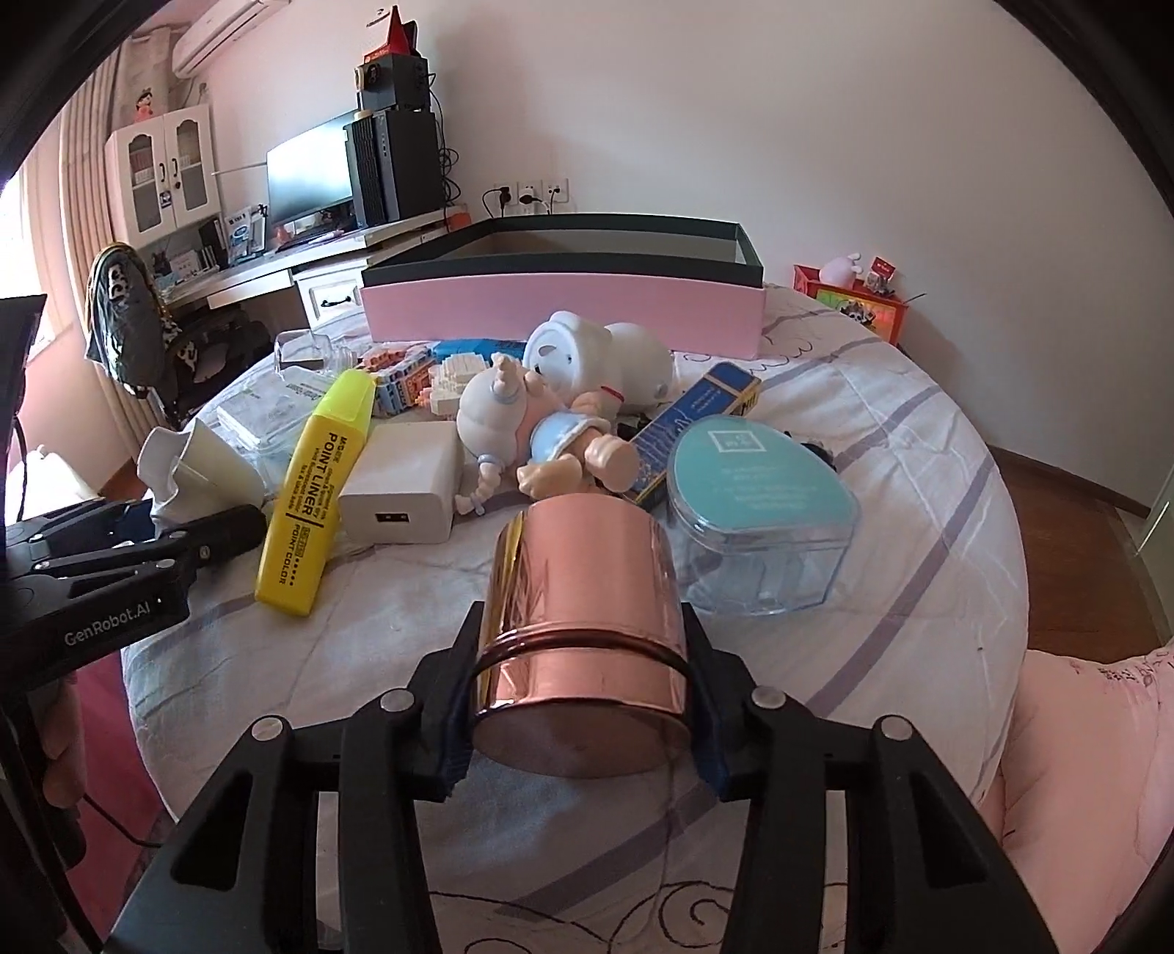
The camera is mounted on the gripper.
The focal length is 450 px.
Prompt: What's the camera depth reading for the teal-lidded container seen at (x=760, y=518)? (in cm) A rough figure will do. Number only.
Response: 10

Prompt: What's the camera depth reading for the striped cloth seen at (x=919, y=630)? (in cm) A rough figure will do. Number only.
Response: 11

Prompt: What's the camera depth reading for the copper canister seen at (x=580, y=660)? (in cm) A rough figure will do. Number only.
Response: 7

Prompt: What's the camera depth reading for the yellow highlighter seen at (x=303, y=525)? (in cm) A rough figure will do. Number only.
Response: 13

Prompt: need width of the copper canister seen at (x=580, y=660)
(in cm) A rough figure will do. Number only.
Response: 4

